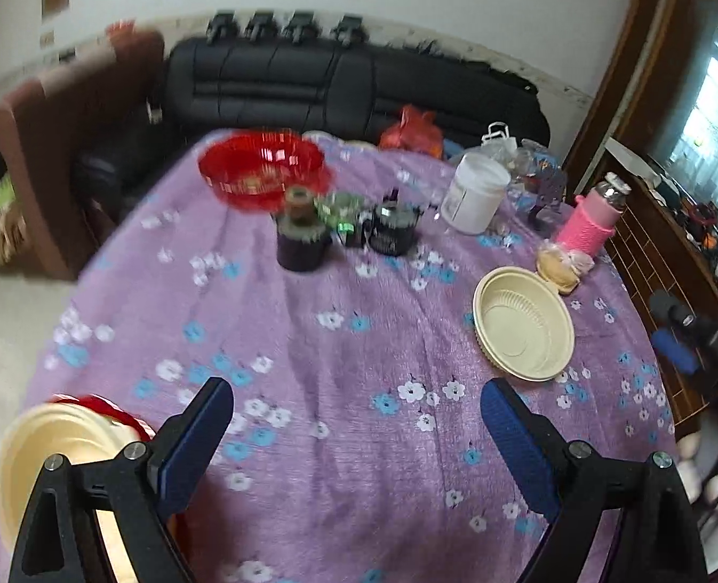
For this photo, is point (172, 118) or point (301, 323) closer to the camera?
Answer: point (301, 323)
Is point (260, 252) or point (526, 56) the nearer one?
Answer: point (260, 252)
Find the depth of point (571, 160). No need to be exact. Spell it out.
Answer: one thousand three hundred twenty-six millimetres
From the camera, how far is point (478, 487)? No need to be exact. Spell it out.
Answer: two hundred fifty-nine millimetres
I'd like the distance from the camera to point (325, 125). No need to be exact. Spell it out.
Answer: one thousand two hundred thirty-five millimetres
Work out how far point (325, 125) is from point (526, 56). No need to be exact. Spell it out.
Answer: one thousand ninety millimetres
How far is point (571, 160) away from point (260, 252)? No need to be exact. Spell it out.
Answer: one thousand six hundred forty-two millimetres
